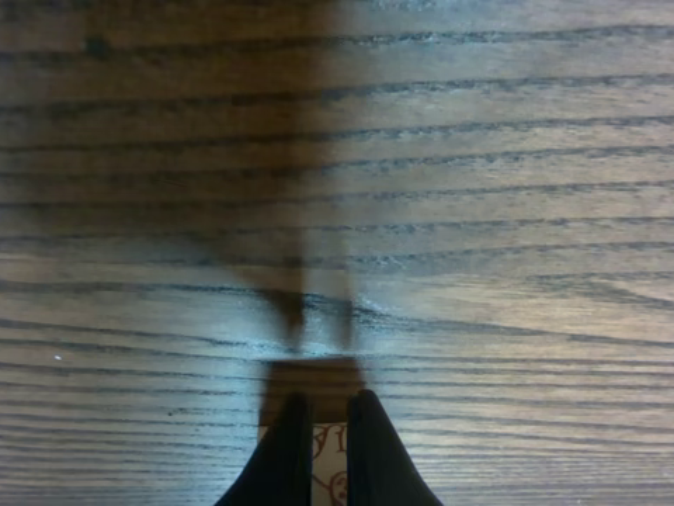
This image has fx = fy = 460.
Guess how far point x=273, y=41 is from the lens. Answer in cm. Roughly is fine.
7 centimeters.
how far point x=62, y=166 from point x=273, y=41
Answer in cm. Roughly is fine.
4 centimeters.
Point x=62, y=166 — depth? Answer in cm. Roughly is fine.
8 centimeters.
